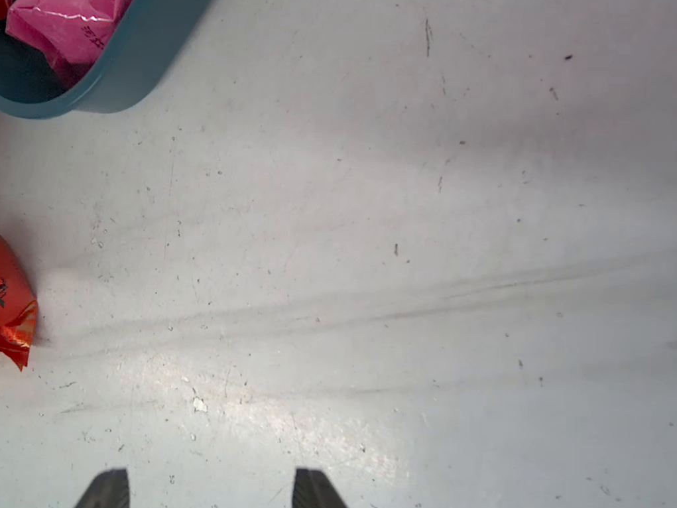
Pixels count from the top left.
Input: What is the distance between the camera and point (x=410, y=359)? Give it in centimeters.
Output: 21.9cm
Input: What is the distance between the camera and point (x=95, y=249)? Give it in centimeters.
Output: 23.1cm
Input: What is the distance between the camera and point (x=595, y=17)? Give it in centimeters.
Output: 19.8cm
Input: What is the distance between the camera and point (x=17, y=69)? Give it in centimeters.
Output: 18.7cm
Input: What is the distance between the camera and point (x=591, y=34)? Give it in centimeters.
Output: 19.9cm
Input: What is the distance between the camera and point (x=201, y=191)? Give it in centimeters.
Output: 22.0cm
